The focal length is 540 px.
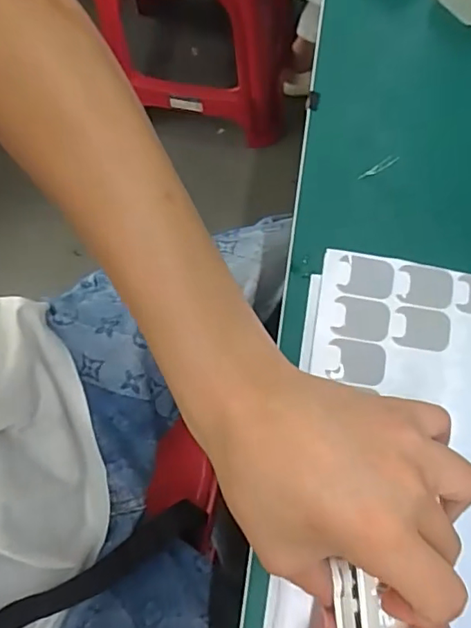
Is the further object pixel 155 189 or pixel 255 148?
pixel 255 148

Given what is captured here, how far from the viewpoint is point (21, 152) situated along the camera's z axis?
0.782 ft

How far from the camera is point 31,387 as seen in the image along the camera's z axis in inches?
17.34

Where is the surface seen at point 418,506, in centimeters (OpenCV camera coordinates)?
(7.1, 7.4, 19.6)

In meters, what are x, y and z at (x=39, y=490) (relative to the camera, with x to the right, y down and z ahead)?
(-0.140, 0.131, 0.422)

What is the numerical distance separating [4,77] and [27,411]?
267 mm

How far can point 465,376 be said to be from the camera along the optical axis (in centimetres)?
29.6

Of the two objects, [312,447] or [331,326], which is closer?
[312,447]

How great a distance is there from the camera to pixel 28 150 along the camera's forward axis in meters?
0.23

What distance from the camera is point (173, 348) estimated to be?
222 millimetres

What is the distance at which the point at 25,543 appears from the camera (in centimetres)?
40.1

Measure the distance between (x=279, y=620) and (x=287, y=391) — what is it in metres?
0.14

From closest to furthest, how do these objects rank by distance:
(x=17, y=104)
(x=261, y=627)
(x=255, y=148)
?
(x=17, y=104) < (x=261, y=627) < (x=255, y=148)

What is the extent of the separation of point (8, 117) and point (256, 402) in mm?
151

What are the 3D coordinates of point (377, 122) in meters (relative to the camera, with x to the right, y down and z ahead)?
(0.097, -0.129, 0.350)

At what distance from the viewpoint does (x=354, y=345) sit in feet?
1.01

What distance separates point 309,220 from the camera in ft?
1.09

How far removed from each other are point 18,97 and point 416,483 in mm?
217

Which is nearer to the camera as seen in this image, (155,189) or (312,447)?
(312,447)

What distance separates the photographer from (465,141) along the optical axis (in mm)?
343

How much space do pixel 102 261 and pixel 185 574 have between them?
343 mm

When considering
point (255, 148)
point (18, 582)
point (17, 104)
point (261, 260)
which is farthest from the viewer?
point (255, 148)

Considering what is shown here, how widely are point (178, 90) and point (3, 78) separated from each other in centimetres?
89.6
